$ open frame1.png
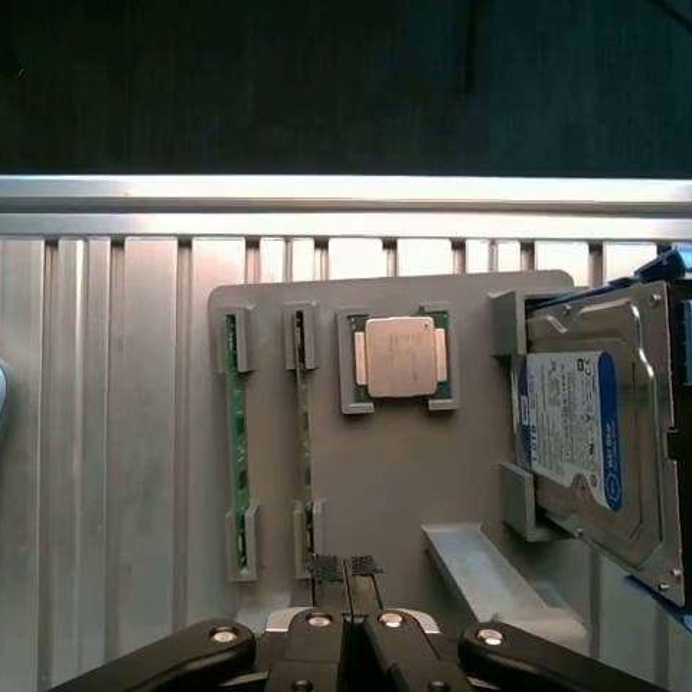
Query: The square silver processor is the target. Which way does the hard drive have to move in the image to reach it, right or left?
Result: Left.
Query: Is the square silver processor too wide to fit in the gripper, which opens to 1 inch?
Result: Yes.
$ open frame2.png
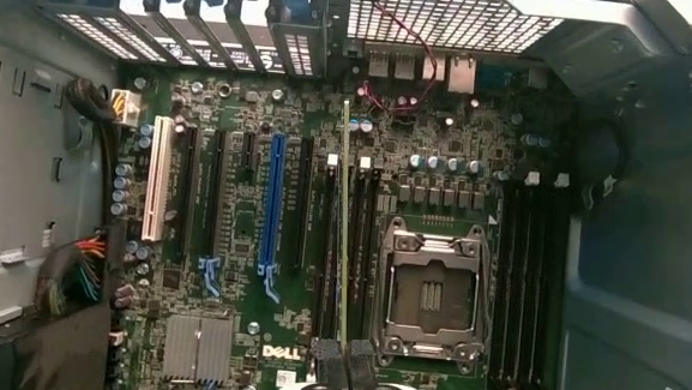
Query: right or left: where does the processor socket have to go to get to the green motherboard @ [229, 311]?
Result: Left.
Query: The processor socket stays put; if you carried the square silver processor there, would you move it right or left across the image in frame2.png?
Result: Right.
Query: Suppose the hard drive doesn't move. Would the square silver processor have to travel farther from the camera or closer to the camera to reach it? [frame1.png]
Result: Closer.
